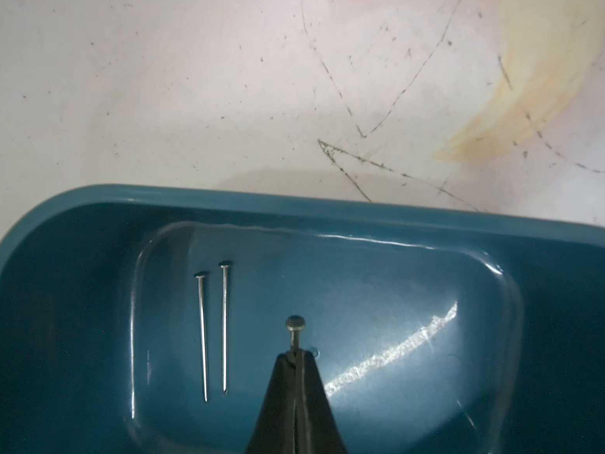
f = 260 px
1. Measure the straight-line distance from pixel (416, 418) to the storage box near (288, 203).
Roughly 0.152 metres
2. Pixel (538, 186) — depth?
Roughly 0.146 metres
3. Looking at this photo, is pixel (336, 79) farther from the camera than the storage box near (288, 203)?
Yes
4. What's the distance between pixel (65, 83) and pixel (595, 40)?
Roughly 0.286 metres
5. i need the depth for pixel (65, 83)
Roughly 0.141 metres
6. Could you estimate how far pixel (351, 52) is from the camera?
Roughly 0.140 metres
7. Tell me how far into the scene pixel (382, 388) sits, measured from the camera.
Roughly 0.155 metres
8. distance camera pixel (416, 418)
Roughly 0.156 metres
